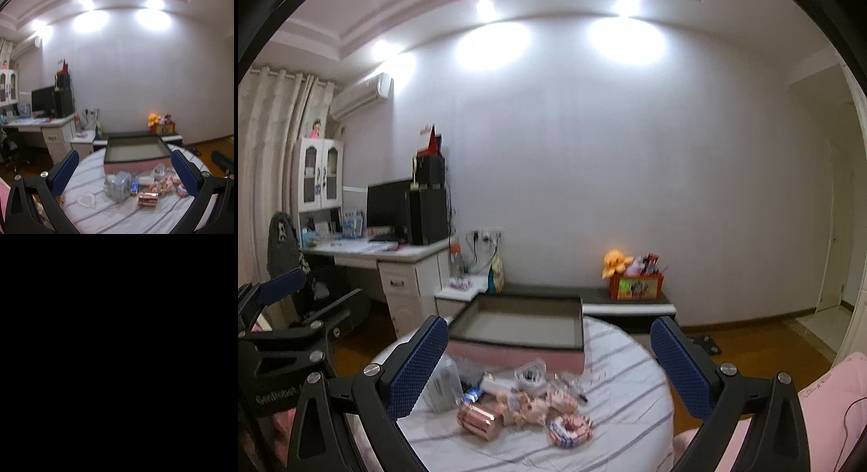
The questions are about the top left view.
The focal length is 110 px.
- the depth at the copper-coloured can at (148, 198)? No need to be exact.
- Around 22 cm
- From the viewpoint of this shot, is the spot at pixel (206, 126) under 110 cm away?
- Nope
- Need depth of the spot at pixel (75, 52) from the camera. No need to be exact.
- Around 139 cm
- Please tell me the depth of the spot at pixel (84, 84) as seen from the camera. No need to be exact.
- Around 148 cm
- Find the depth of the spot at pixel (108, 88). No need to be exact.
- Around 149 cm
- Camera distance of the spot at pixel (35, 166)? No need to be exact.
- Around 128 cm
